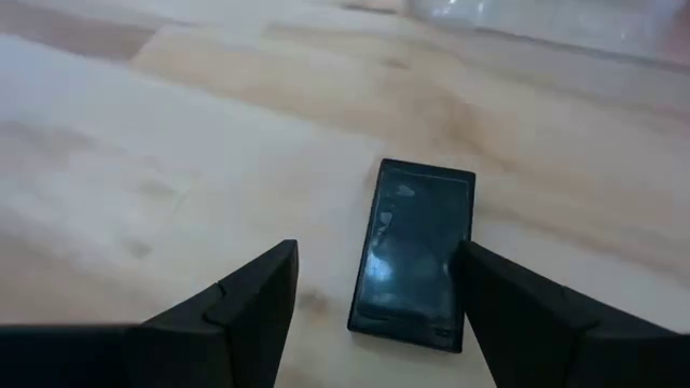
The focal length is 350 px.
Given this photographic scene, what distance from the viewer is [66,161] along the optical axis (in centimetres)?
16.0

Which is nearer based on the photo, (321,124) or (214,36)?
(321,124)

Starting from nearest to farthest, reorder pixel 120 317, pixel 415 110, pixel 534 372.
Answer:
1. pixel 534 372
2. pixel 120 317
3. pixel 415 110

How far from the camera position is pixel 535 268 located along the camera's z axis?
12.2cm

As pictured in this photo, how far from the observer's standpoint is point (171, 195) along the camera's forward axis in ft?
0.482

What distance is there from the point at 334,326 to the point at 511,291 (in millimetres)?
64

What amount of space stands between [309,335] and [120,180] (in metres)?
0.108

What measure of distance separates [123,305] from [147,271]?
0.014 m

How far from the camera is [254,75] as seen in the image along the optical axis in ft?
0.561

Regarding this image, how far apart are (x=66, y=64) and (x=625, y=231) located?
272 millimetres

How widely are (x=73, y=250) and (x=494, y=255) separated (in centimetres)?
15.7

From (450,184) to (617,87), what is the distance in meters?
0.096

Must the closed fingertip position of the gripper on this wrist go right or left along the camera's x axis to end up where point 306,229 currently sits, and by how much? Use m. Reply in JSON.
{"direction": "left", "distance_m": 0.025}

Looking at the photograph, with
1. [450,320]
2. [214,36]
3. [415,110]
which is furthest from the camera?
[214,36]

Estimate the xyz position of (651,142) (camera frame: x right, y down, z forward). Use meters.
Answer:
(0.122, -0.021, 0.138)

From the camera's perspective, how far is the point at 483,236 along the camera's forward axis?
0.128 metres

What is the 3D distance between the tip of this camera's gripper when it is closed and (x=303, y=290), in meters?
0.034

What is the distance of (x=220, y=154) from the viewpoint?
15.3cm

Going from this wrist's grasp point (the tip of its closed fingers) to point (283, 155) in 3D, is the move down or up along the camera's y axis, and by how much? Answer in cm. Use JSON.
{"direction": "up", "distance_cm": 3.6}

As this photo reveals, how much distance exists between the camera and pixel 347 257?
0.129m

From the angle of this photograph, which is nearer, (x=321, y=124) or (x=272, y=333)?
(x=272, y=333)

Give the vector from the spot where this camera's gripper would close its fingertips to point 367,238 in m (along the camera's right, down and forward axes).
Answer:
(-0.003, -0.005, 0.006)

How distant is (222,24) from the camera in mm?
189

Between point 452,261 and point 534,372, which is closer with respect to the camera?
point 534,372

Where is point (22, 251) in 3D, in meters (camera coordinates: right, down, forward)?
(-0.132, 0.023, 0.142)

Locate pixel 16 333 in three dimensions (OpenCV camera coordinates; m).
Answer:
(-0.033, 0.014, 0.035)

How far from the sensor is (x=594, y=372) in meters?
0.055
